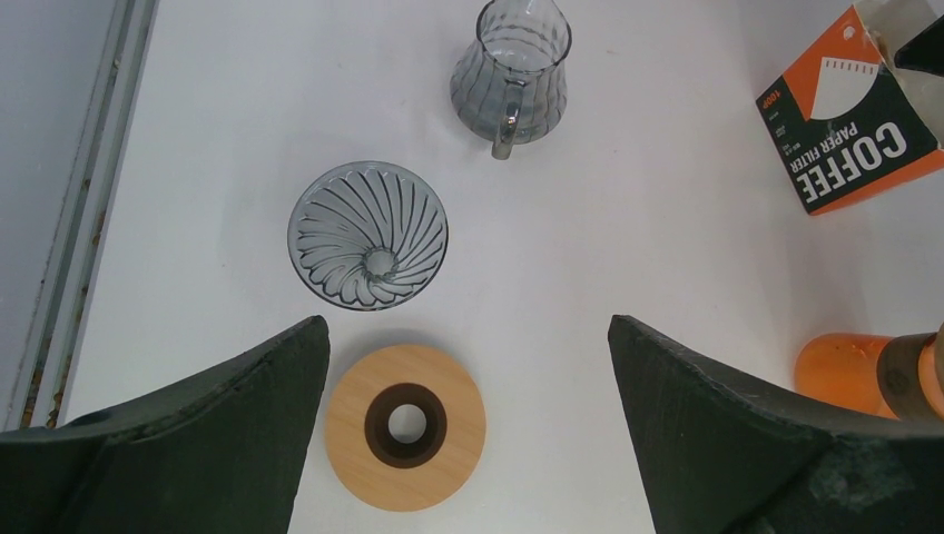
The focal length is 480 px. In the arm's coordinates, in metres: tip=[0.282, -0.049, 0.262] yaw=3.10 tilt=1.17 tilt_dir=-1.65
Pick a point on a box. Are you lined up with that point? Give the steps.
Box: pixel (851, 108)
Where the gripper would land if it went straight down: (444, 376)
Error right in the picture ≈ 0.327 m
Error up in the picture ≈ 0.212 m
Picture right, in the arm's axes = (cos(yaw), sin(yaw)) = (cos(3.10), sin(3.10)) = (-0.999, 0.042)
Picture up, in the arm's axes = (-sin(yaw), cos(yaw)) = (-0.042, -0.999)
Move = error right × picture right + error up × picture up = 0.327 × (-0.999, 0.042) + 0.212 × (-0.042, -0.999) = (-0.336, -0.198) m
Goal = tip + move = (0.282, -0.049) + (-0.336, -0.198) = (-0.054, -0.247) m
Distance to move = √((-0.336)² + (-0.198)²) = 0.390 m
Lined up (within 0.02 m)? 0.390 ≥ 0.02, so no
